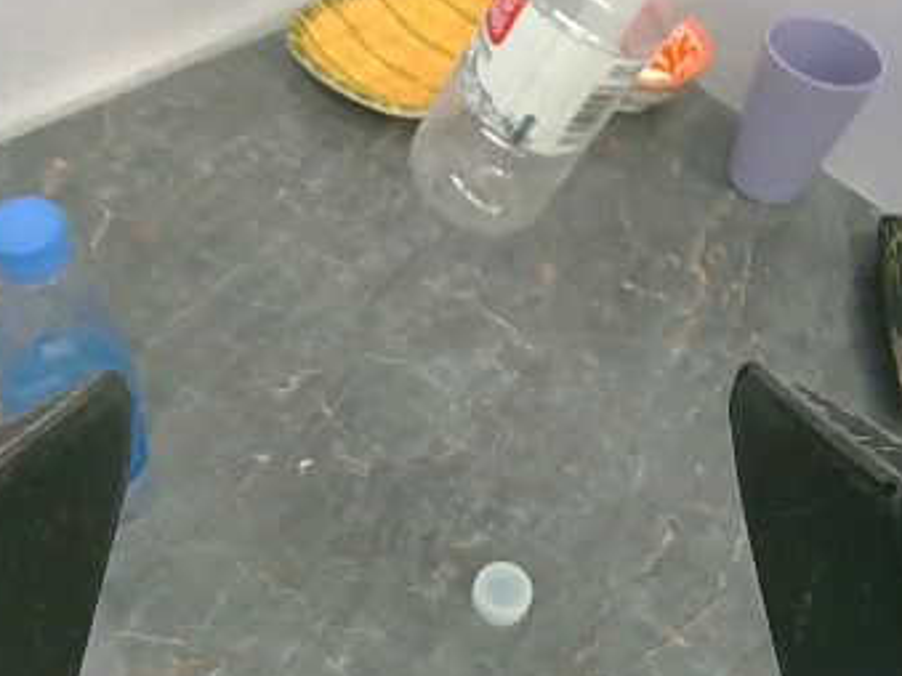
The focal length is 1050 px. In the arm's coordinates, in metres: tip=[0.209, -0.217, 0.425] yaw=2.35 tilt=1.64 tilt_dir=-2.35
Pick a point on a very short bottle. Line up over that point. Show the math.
Very short bottle: at (51, 336)
Where the gripper would land: below the image
Gap right in the image ≈ -0.141 m
Gap up in the image ≈ 0.199 m
Image right, in the arm's axes = (cos(yaw), sin(yaw)) = (cos(2.35), sin(2.35)) = (-0.703, 0.711)
Image up, in the arm's axes = (-sin(yaw), cos(yaw)) = (-0.711, -0.703)
Move = gap right · image right + gap up · image up = -0.141 · (-0.703, 0.711) + 0.199 · (-0.711, -0.703) = (-0.042, -0.240) m
Target = tip + move = (0.209, -0.217) + (-0.042, -0.240) = (0.167, -0.457) m
Length of the move = √((-0.042)² + (-0.240)²) = 0.244 m
Lined up before the move (within 0.02 m)? 0.244 ≥ 0.02, so no
